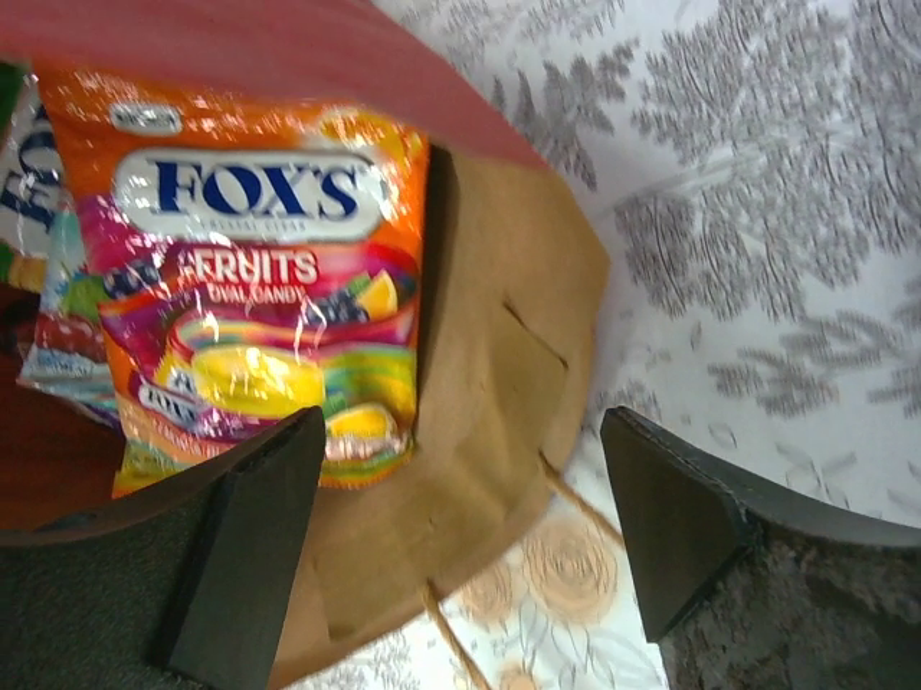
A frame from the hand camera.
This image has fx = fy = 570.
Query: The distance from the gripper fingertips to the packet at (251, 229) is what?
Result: 11.0 cm.
